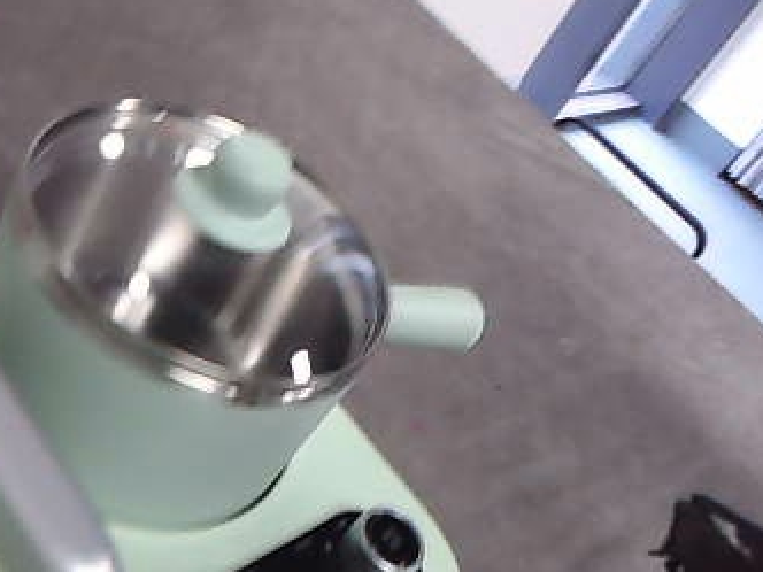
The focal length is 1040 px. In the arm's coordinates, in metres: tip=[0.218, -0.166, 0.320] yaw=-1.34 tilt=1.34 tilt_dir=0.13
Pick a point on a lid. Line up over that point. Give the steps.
Lid: at (178, 230)
Spot straight below the gripper: below the image
Error right in the image ≈ -0.003 m
Error up in the image ≈ 0.249 m
Image right, in the arm's axes = (cos(yaw), sin(yaw)) = (cos(-1.34), sin(-1.34)) = (0.229, -0.973)
Image up, in the arm's axes = (-sin(yaw), cos(yaw)) = (0.973, 0.229)
Move = error right · image right + error up · image up = -0.003 · (0.229, -0.973) + 0.249 · (0.973, 0.229) = (0.242, 0.060) m
Target = tip + move = (0.218, -0.166) + (0.242, 0.060) = (0.460, -0.106) m
Distance to move = √(0.242² + 0.060²) = 0.249 m
Lined up before the move (within 0.02 m)? 0.249 ≥ 0.02, so no
